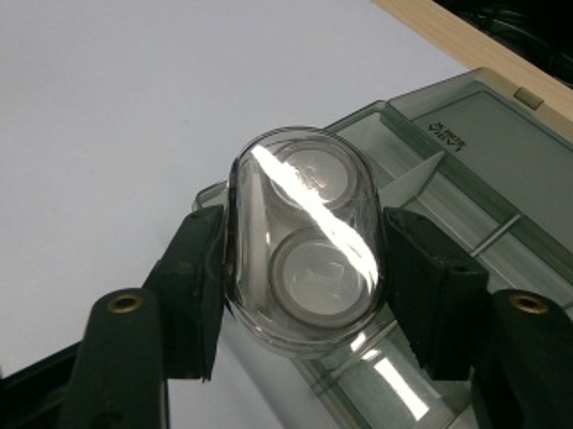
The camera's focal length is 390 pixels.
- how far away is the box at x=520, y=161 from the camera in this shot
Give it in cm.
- 26.6 cm
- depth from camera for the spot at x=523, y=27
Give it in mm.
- 1479 mm
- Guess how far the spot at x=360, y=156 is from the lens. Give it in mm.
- 91 mm
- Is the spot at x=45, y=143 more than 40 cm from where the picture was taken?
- No
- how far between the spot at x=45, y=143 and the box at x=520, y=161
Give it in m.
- 0.308 m
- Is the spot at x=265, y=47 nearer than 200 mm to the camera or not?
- No
